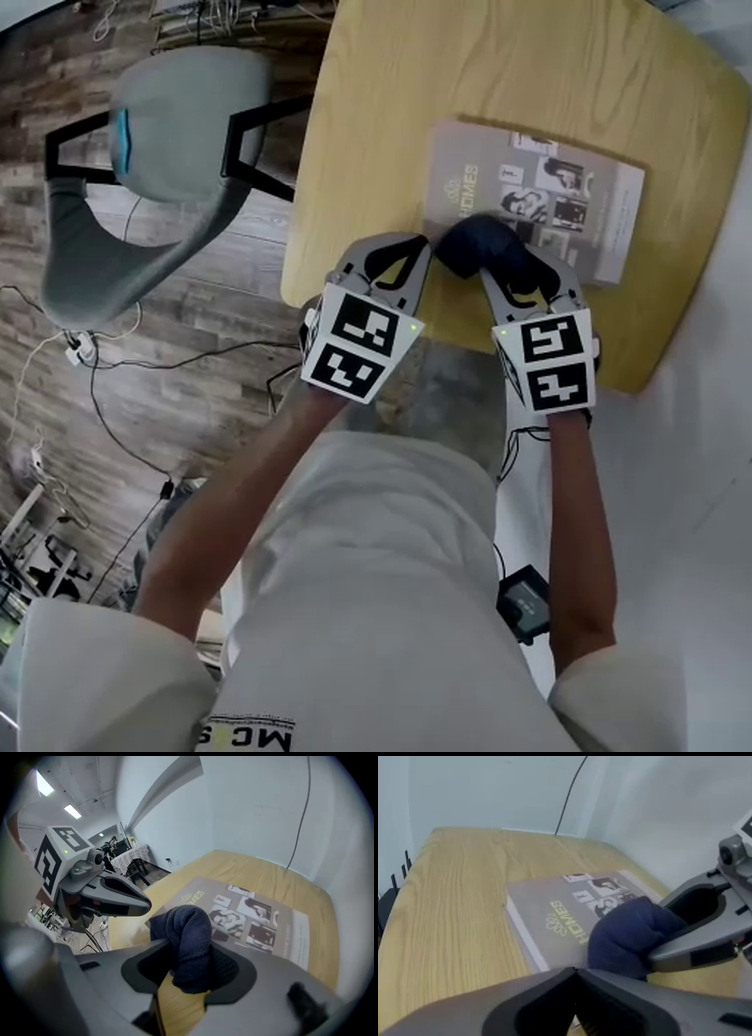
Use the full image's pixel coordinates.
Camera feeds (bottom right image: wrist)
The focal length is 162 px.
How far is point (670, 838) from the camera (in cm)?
46.7
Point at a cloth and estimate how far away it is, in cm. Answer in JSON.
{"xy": [630, 935], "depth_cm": 13.2}
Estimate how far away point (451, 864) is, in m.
0.26
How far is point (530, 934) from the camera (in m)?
0.15
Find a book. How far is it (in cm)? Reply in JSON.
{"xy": [563, 911], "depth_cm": 18.9}
